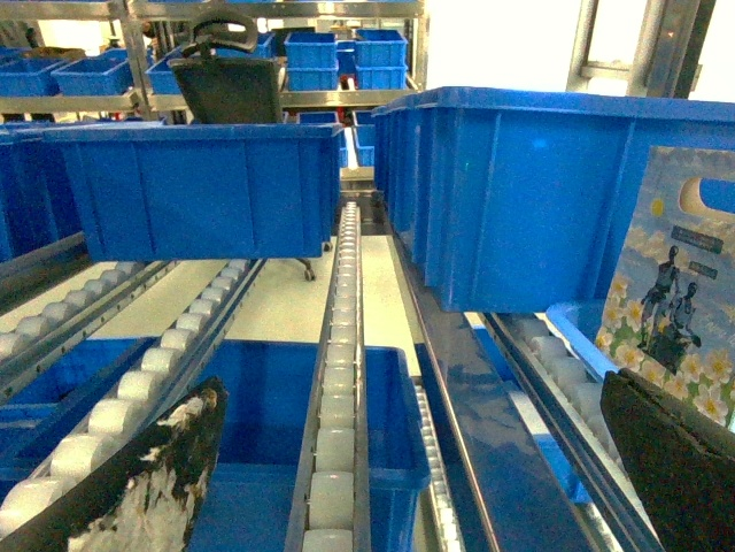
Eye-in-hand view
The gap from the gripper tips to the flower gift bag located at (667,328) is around 24 cm.
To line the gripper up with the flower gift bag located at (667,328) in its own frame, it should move 16 cm to the right and 9 cm down.
